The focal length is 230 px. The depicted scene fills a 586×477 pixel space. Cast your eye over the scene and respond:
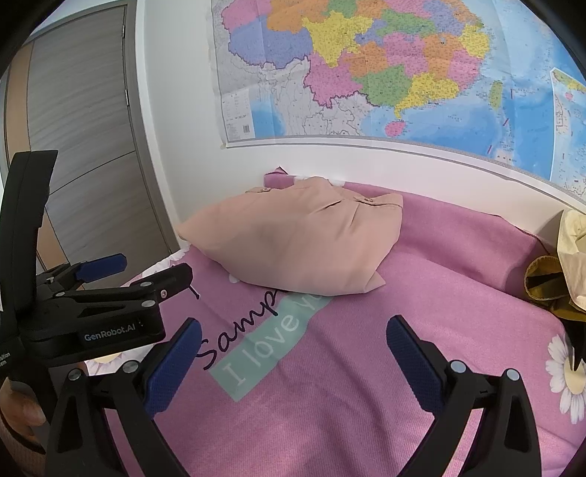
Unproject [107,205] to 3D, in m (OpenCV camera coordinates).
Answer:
(-0.992, -0.201, 0.918)

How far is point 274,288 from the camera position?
0.926 feet

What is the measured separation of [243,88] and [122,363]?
0.613 m

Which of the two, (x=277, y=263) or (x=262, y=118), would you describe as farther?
(x=262, y=118)

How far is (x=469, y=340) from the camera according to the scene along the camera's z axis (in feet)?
0.552

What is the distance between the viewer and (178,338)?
79mm

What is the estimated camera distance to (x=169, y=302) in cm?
27.8

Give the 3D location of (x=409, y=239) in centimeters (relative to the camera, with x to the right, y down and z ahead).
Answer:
(19.6, -0.1, 35.0)

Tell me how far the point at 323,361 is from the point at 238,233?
0.736 feet

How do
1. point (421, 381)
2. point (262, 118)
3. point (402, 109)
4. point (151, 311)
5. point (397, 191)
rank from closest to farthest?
point (421, 381), point (151, 311), point (402, 109), point (397, 191), point (262, 118)

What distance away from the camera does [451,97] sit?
22.6 cm

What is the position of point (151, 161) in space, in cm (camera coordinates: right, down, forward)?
(-76.9, -43.6, 102.5)

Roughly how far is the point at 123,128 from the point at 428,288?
1.395m

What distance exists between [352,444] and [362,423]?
0.77 inches

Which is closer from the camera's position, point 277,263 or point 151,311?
point 151,311

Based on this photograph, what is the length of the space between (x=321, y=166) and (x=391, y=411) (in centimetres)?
43.0

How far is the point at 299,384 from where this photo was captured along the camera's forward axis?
171 millimetres

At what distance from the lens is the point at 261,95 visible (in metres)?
0.462

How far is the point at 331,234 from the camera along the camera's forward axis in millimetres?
266

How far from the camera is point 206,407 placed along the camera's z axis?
152 millimetres

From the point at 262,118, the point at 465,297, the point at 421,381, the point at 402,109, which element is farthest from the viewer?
the point at 262,118

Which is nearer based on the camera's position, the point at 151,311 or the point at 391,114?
the point at 151,311

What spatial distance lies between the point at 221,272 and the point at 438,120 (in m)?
0.403
